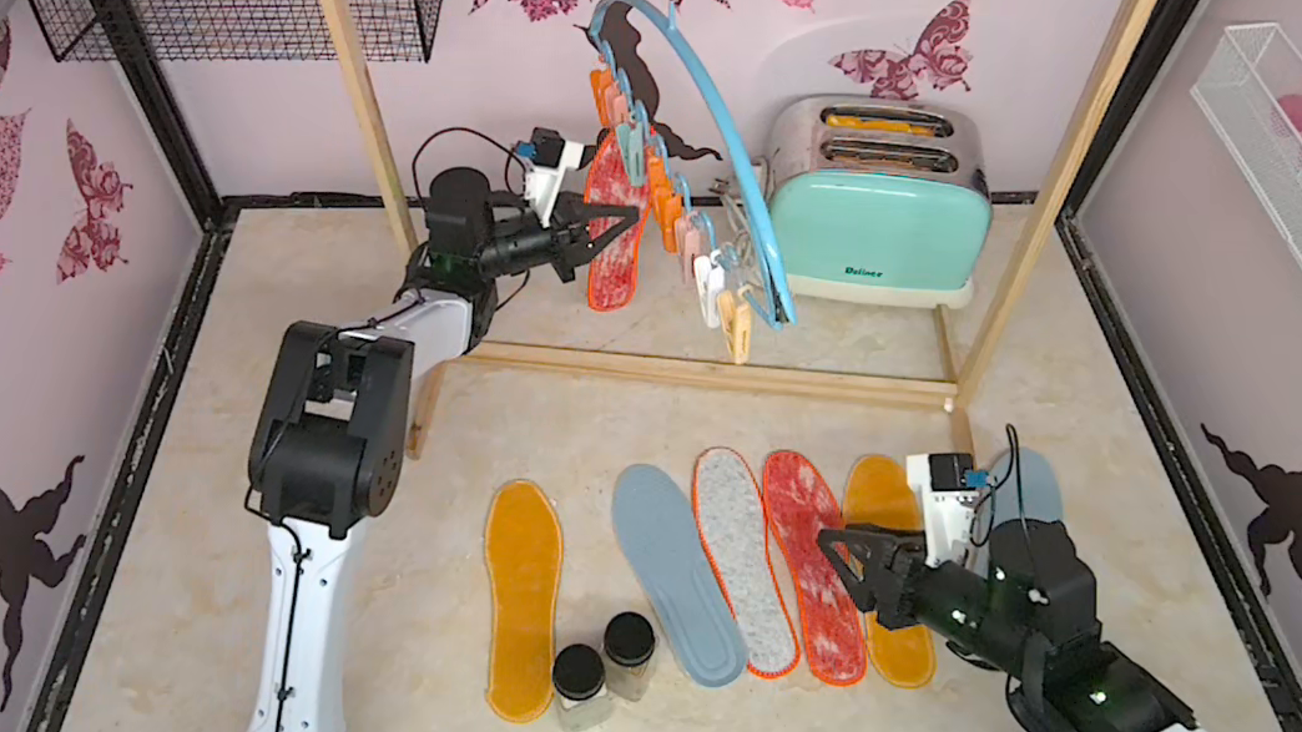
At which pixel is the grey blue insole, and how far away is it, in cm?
(651, 506), 95.4 cm
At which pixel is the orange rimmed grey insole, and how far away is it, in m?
(726, 493), 0.956 m
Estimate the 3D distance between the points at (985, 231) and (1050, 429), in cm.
23.5
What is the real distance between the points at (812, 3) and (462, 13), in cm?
41.3
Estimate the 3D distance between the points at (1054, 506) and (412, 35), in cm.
80.8
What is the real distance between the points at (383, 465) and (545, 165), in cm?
36.3
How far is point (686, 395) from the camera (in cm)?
104.5
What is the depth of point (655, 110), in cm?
118.6
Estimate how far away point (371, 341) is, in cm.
66.8
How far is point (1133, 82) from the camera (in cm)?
110.0
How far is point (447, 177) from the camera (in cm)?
86.0
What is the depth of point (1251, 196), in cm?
86.7
